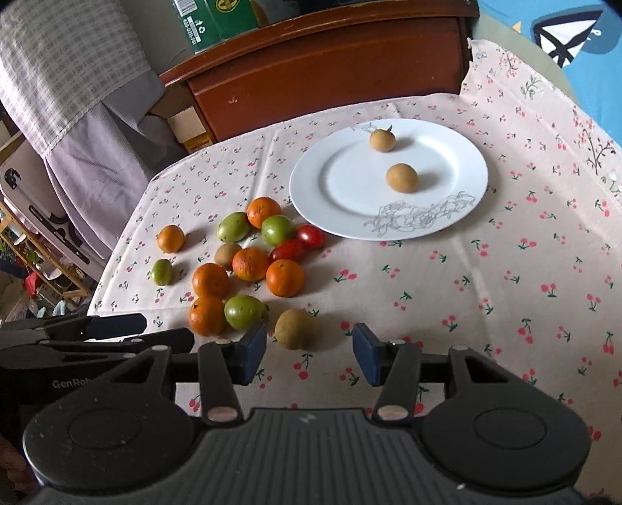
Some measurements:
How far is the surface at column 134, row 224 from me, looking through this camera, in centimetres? 39.2
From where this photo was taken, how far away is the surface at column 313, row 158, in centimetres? 31.9
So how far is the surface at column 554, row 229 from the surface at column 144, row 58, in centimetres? 88.5
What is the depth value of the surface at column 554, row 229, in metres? 0.177
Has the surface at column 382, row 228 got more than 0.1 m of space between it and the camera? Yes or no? Yes.
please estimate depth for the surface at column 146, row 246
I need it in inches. 13.4
